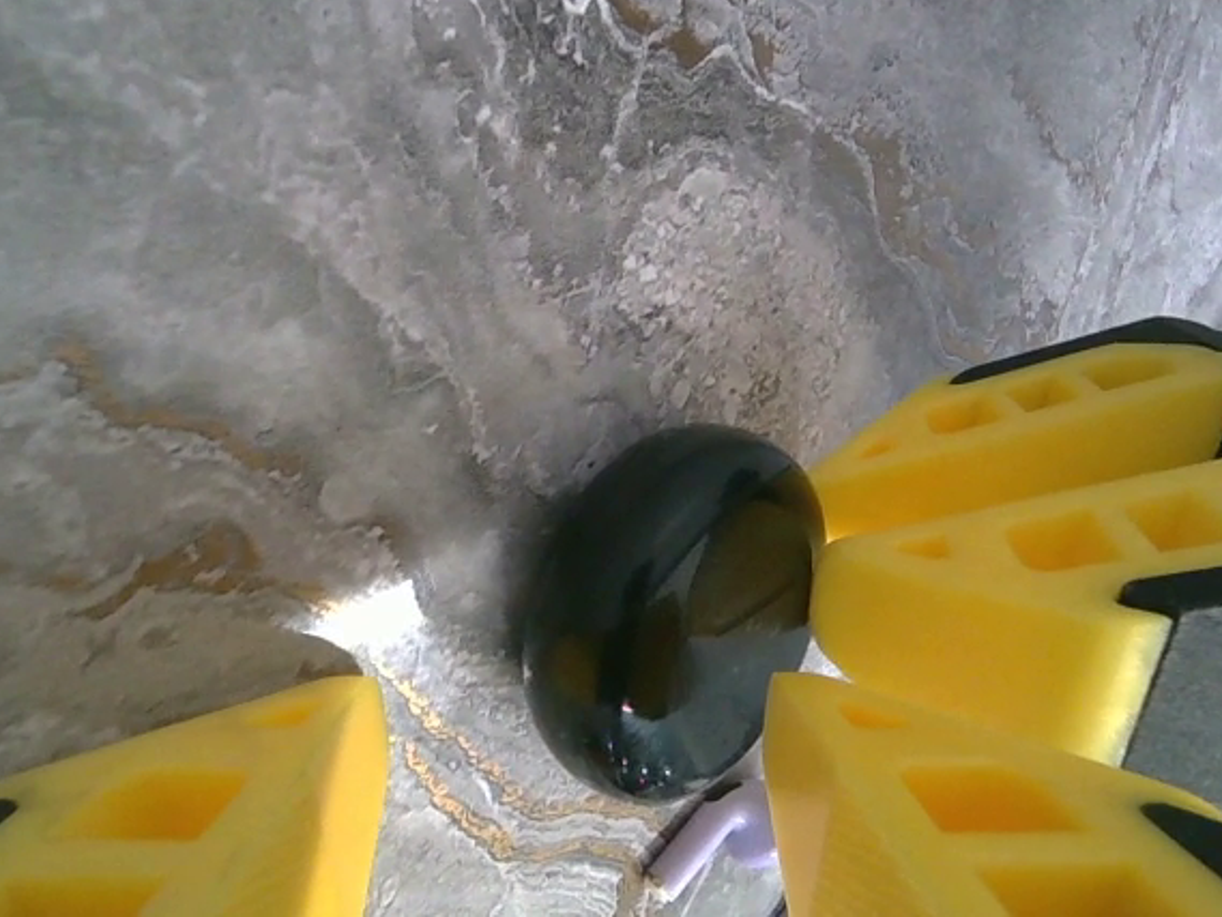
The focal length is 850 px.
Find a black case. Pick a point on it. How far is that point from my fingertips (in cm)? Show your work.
Where the fingertips would meet: at (572, 719), depth ≈ 9.3 cm
Black case: at (668, 606), depth ≈ 9.2 cm
Forward = object depth − fingertip depth = 9.2 − 9.3 = -0.1 cm
Right of the fingertips ≈ 1.1 cm
Down from the fingertips ≈ -1.3 cm
Total distance = √(forward² + right² + down²) = √((-0.1)² + 1.1² + (-1.3)²) = 1.7 cm
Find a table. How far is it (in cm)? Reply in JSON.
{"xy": [187, 209], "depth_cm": 6.8}
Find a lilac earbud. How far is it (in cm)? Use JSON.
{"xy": [720, 836], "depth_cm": 14.6}
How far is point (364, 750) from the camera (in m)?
0.085
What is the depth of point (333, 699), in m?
0.082
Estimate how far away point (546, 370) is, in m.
0.099
